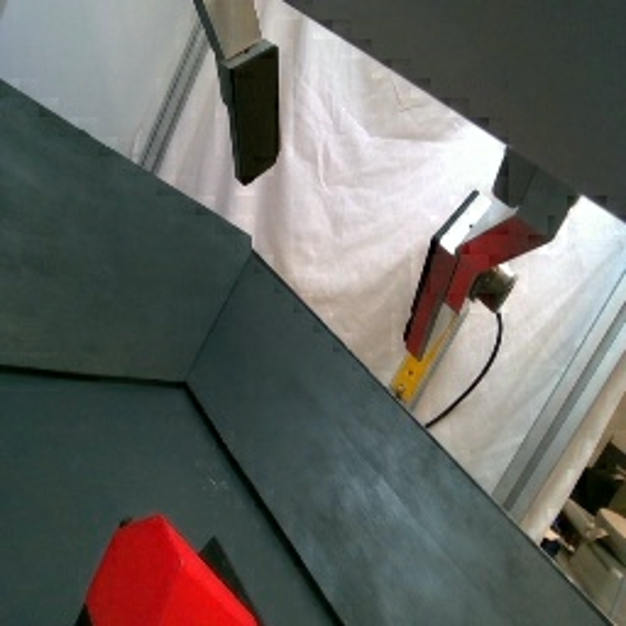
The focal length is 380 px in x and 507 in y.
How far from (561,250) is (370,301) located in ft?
0.891

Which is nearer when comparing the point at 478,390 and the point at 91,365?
the point at 91,365

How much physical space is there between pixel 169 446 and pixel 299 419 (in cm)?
15.8

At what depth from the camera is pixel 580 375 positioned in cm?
47.4

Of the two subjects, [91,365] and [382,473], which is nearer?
[91,365]

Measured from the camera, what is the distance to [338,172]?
27.78 inches

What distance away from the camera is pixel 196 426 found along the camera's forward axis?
0.478 meters

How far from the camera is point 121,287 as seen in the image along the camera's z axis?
1.466 feet

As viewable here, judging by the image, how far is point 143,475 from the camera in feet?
1.194

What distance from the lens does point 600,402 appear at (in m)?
0.468

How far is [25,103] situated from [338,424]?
1.408ft

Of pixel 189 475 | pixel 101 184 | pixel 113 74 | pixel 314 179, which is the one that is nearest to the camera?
pixel 189 475

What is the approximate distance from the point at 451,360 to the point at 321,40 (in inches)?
21.29

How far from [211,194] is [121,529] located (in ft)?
2.412

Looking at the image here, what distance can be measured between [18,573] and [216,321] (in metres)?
0.358

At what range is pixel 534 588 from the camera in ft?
1.291

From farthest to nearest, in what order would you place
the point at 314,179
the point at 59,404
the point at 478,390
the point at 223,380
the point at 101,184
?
the point at 314,179 → the point at 478,390 → the point at 223,380 → the point at 101,184 → the point at 59,404

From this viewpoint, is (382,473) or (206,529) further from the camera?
(382,473)

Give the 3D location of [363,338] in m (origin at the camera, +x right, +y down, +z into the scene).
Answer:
(0.094, 0.028, 0.626)

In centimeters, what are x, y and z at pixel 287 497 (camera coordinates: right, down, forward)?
(-2.1, 15.6, 43.7)

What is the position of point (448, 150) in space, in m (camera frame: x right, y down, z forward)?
(0.235, -0.204, 0.626)

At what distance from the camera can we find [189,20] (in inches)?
37.13

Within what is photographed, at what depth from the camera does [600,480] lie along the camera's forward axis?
11.324 feet
